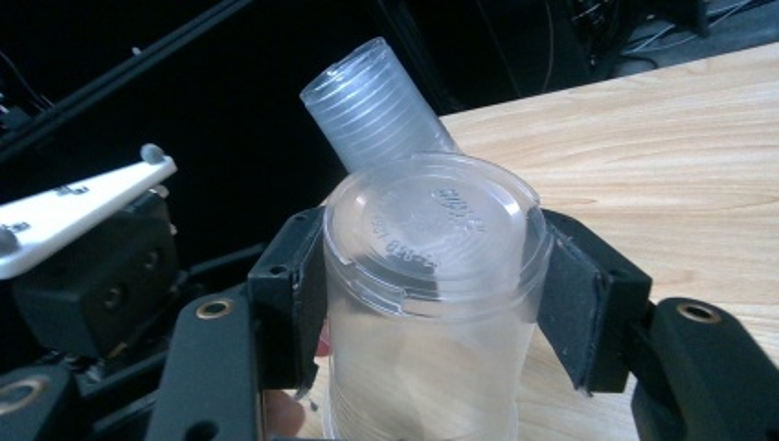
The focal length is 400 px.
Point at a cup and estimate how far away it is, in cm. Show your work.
Pixel: (440, 239)
Opposite edges: (327, 296), (539, 296)
Apparent size = 539 - 327 = 212 px
Real size ≈ 5.1 cm
Depth = focal length × real size / apparent size = 400 × 5.1 / 212 = 9.6 cm
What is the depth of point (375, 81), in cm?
18.3
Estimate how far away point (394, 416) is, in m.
0.110
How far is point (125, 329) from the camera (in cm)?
13.5
